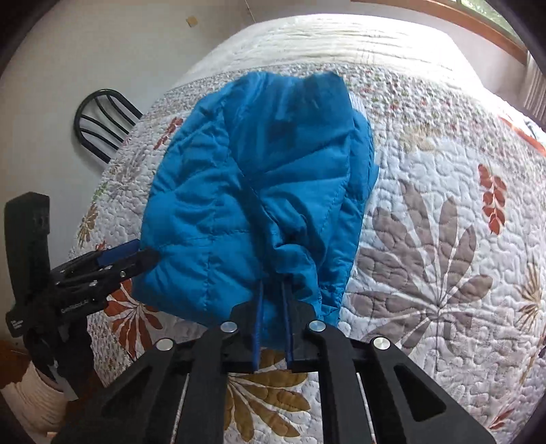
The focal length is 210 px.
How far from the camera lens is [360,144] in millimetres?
157

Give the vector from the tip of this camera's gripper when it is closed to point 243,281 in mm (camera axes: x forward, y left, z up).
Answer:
(24, 23, 0)

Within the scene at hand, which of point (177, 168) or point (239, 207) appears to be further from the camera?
point (177, 168)

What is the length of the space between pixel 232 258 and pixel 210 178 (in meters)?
0.07

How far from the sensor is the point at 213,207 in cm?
17.1

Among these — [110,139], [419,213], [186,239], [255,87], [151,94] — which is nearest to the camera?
[186,239]

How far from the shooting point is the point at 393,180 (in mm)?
233

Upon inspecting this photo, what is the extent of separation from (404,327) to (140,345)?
39.2 centimetres

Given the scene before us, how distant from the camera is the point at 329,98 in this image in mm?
153

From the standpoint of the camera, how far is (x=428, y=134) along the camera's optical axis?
233 mm

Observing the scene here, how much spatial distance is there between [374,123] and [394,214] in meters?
0.16

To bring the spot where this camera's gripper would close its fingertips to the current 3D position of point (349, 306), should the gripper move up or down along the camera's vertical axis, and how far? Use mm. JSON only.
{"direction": "down", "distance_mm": 42}

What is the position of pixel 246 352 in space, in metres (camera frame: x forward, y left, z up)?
(0.070, 0.010, -0.045)

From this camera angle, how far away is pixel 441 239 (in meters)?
0.19

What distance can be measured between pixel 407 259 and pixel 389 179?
0.10 meters

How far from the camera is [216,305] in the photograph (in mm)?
148

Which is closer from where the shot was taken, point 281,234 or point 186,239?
point 281,234

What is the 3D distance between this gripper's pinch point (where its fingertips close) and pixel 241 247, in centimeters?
4.7

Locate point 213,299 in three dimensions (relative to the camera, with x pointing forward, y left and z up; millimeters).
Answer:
(150, 45, -50)

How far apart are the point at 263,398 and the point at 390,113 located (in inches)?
17.66

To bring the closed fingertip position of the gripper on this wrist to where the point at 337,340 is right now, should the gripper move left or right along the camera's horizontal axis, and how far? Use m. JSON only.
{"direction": "right", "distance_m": 0.024}

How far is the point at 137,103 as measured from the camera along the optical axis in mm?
870

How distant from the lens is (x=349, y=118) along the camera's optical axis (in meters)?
0.15

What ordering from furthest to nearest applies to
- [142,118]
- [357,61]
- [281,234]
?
[142,118]
[357,61]
[281,234]

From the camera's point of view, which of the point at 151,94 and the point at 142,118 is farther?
the point at 151,94

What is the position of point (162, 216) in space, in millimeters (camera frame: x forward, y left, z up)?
(161, 94, 14)
